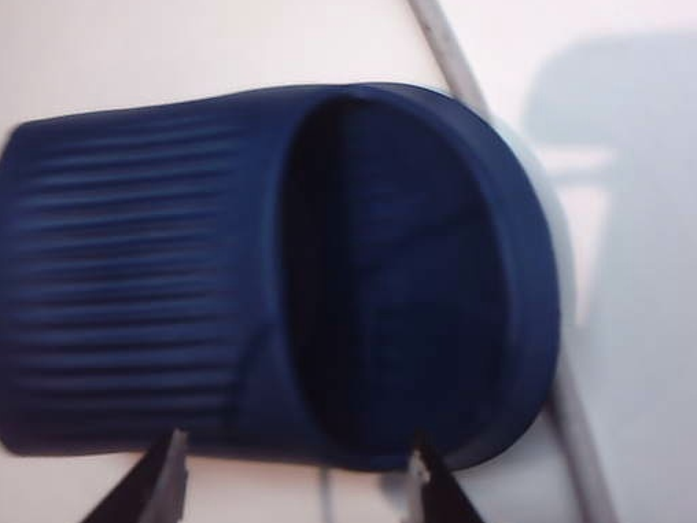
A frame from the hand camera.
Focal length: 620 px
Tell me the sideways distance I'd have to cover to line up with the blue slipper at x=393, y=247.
right by 0.7 inches
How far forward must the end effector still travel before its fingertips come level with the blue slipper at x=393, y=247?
roughly 3.0 inches
